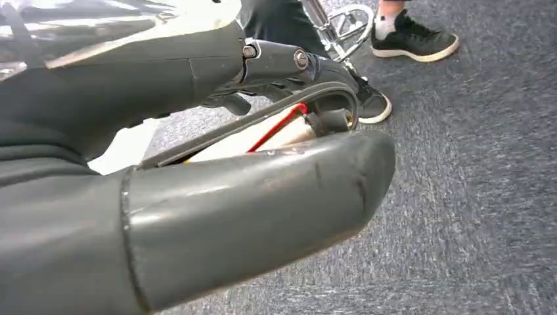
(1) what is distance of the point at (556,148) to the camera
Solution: 0.59 metres
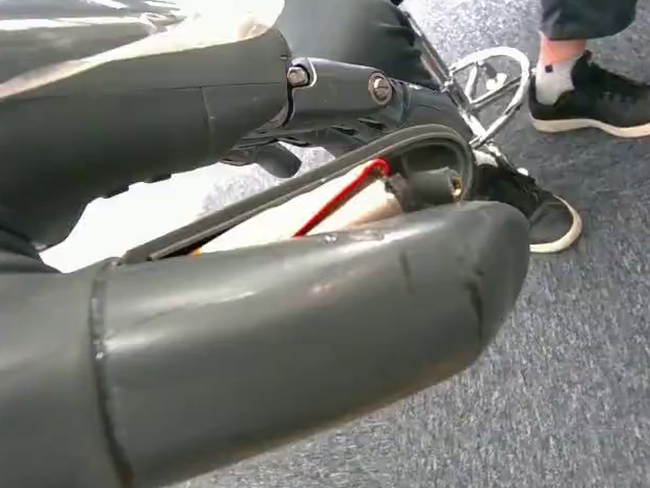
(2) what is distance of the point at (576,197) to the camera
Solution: 0.78 metres
